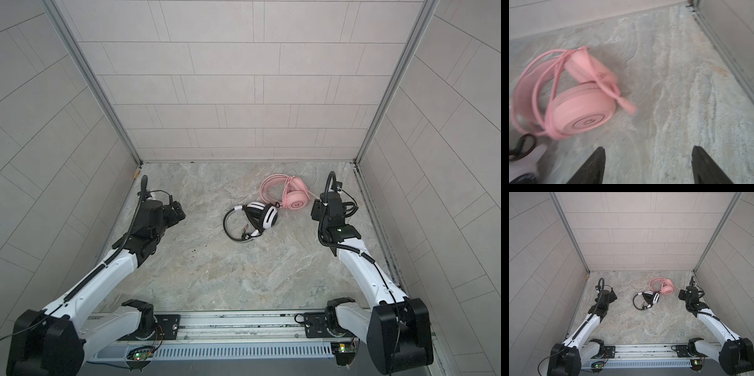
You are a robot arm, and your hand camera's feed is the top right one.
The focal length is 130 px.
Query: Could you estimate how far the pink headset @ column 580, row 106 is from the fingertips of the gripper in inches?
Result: 5.7
